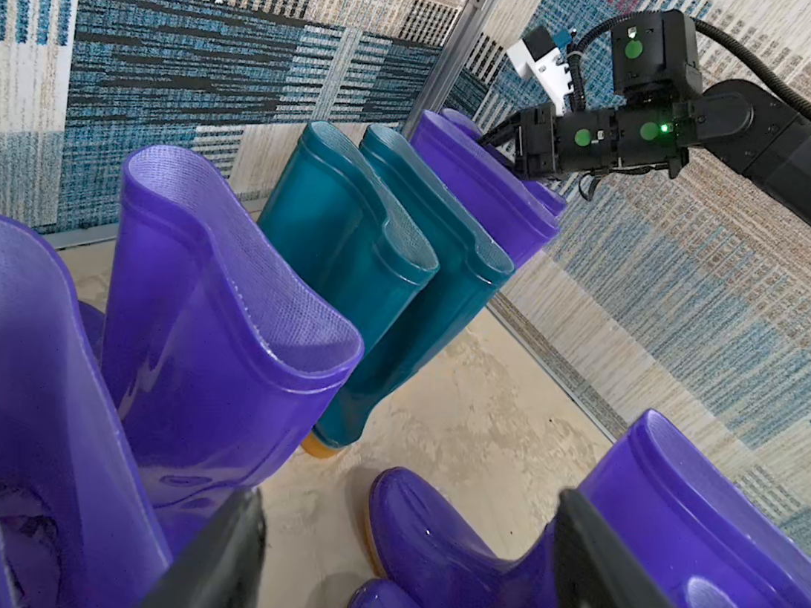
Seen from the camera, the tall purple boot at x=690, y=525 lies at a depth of 29.7 centimeters.
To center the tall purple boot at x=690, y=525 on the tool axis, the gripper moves 16.6 centimeters right and 19.2 centimeters down.
